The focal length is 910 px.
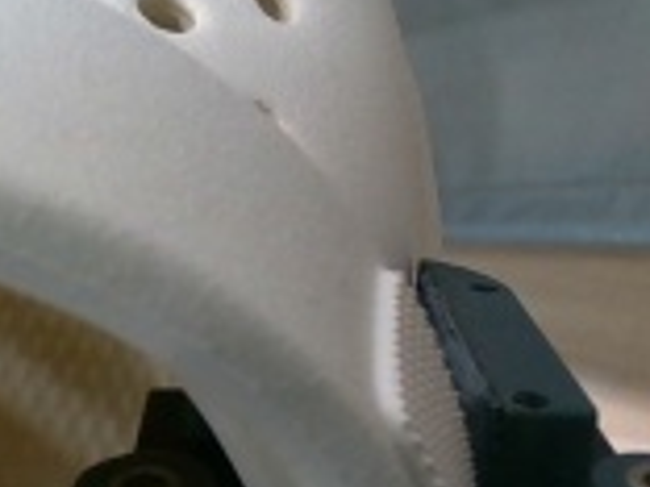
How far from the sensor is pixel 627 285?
342 millimetres

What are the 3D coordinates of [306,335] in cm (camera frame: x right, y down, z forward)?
(-0.1, 0.6, 6.2)

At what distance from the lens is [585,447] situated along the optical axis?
0.254 ft

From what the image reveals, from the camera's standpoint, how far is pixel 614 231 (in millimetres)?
355

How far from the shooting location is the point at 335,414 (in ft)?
0.205

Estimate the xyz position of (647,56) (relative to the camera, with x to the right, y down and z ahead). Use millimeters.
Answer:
(132, -77, 384)

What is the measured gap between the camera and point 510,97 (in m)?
0.433

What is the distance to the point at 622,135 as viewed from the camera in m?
0.375

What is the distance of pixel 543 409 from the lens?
77 millimetres

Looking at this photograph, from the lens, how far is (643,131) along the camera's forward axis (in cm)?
36.8

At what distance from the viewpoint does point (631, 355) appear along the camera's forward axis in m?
0.327

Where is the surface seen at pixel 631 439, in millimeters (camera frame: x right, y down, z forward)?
(104, 67, 313)
